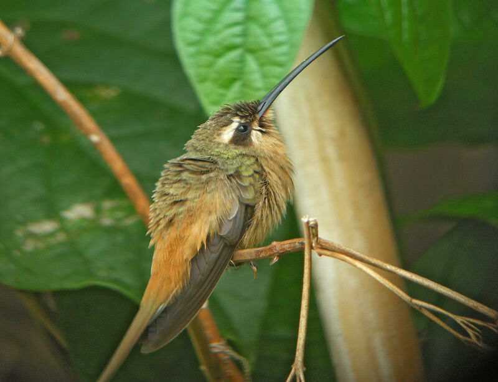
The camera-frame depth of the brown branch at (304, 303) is 175 millimeters.
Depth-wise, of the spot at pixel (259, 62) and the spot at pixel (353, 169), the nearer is the spot at pixel (259, 62).
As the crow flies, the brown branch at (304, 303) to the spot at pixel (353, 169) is 63 millimeters.
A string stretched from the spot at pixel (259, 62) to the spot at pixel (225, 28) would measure 14 millimeters.
